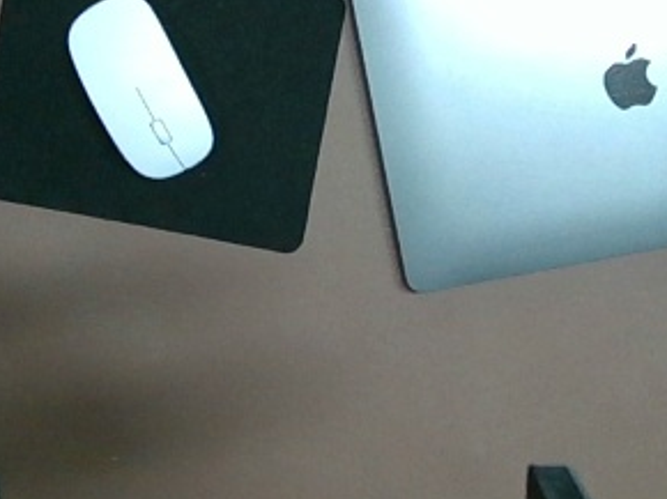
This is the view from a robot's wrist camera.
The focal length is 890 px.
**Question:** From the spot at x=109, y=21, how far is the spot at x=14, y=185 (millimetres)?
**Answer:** ~119 millimetres

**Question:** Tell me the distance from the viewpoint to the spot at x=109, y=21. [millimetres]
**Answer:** ~509 millimetres

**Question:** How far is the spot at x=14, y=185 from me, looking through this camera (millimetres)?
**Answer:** ~546 millimetres

